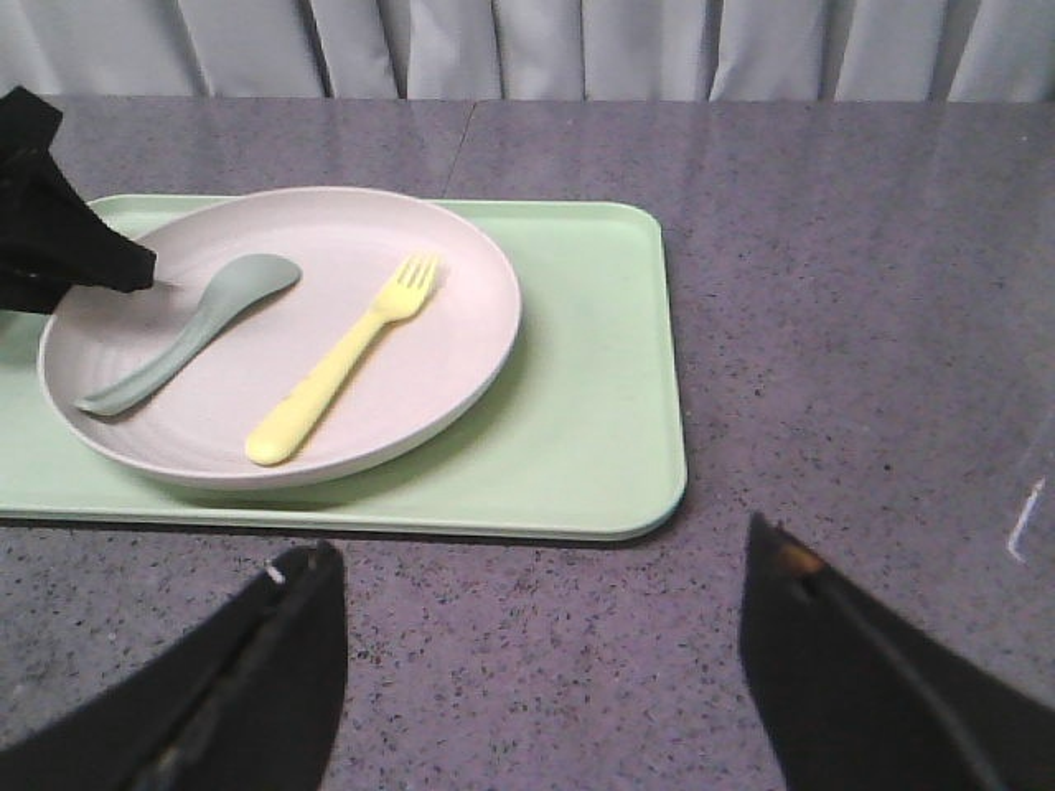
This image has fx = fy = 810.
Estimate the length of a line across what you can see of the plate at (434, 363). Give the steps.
Physical span ≈ 21.9 cm
Opposite edges: (46, 398), (516, 280)
Apparent span = √((516 − 46)² + (398 − 280)²) = 485 px
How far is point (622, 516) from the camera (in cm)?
33.1
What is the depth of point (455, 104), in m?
0.673
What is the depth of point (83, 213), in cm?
37.6
